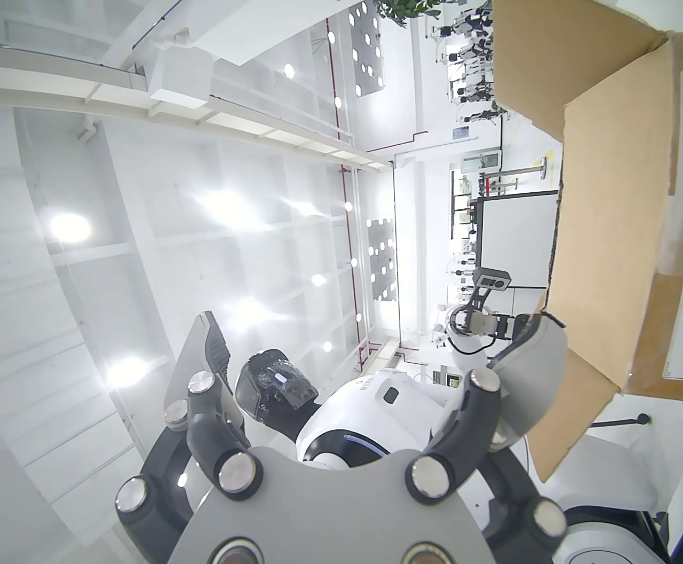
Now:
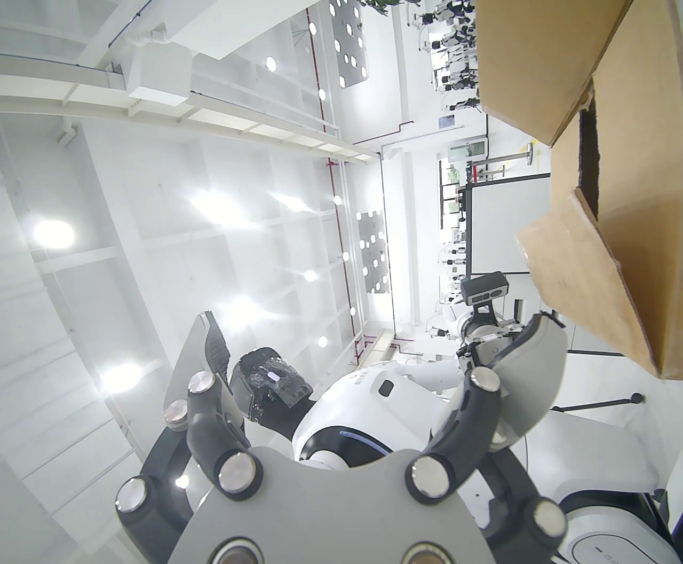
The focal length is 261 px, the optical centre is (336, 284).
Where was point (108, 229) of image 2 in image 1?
[123, 226]
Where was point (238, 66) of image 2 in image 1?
[257, 72]
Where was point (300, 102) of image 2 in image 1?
[316, 109]
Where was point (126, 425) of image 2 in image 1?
[129, 419]
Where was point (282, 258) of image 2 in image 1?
[291, 261]
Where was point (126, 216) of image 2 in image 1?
[142, 213]
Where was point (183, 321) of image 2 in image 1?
[191, 319]
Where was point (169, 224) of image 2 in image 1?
[183, 223]
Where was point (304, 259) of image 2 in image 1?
[313, 264]
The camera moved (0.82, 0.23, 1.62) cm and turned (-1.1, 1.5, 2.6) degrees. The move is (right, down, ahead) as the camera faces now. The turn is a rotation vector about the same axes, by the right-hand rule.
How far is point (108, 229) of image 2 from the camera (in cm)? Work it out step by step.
In image 1: (123, 226)
Lens distortion: too large to triangulate
Estimated depth ≈ 274.2 cm
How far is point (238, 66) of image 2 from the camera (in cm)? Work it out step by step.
In image 1: (257, 72)
Lens distortion: too large to triangulate
Estimated depth ≈ 344.3 cm
